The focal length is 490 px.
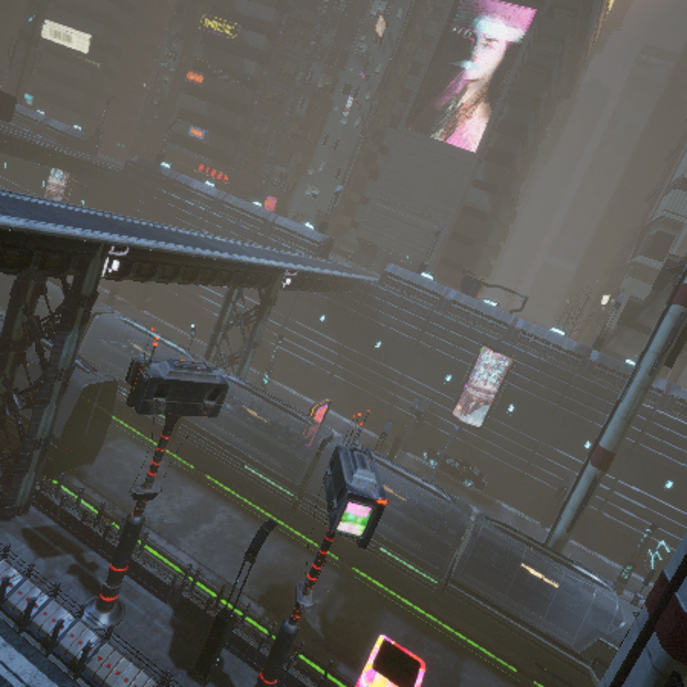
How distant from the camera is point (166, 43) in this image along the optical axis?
60.8 meters

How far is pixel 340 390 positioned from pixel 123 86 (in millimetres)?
58260

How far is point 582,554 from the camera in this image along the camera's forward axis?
36075 mm

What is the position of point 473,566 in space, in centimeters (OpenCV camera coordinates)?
(684, 1159, 2568)

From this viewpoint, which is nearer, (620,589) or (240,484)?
(240,484)

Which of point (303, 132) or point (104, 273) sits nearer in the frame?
point (104, 273)

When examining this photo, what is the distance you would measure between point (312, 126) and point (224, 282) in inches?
1624

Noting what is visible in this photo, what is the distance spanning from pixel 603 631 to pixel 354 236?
1743 inches

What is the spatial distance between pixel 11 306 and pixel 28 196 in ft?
13.7

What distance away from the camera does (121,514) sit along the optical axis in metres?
23.3

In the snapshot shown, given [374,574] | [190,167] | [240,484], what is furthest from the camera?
[190,167]

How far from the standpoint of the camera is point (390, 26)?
2048 inches

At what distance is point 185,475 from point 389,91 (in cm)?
5178

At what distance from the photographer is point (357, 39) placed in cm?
5348

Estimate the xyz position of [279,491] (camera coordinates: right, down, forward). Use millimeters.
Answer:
(-3339, 7827, 26576)

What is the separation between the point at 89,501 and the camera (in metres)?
23.4

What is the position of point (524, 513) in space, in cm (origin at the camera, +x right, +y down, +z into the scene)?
(1456, 1355, 3911)

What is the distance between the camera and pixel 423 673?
21918mm

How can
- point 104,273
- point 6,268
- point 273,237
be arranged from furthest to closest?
point 273,237 > point 104,273 > point 6,268

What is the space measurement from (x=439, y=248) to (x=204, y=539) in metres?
37.2

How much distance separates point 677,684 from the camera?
36.6ft

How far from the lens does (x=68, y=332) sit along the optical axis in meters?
18.5

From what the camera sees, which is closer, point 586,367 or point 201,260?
point 201,260
